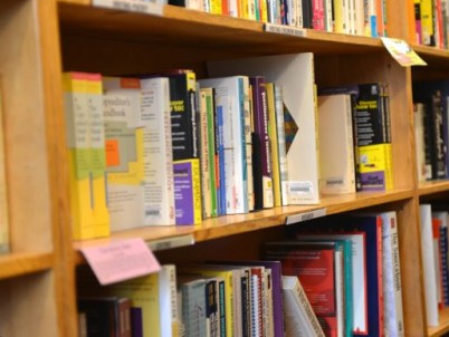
Q1. If I'm looking through this camera, how far away is the yellow book at (85, 155)? In m, please. Answer in a sentence.
A1. The yellow book at (85, 155) has a depth from the camera of 1.89 m.

Q2. How far into the scene is the purple book at (265, 145), counting from the camera? In m, please. Answer in a sentence.
A2. The z-distance from the camera to the purple book at (265, 145) is 2.32 m.

Q3. How far is the purple book at (265, 145) away from the yellow book at (85, 155)? In m, please. Answer in a sentence.
A3. Measured point to point, the purple book at (265, 145) and the yellow book at (85, 155) are 0.50 m apart.

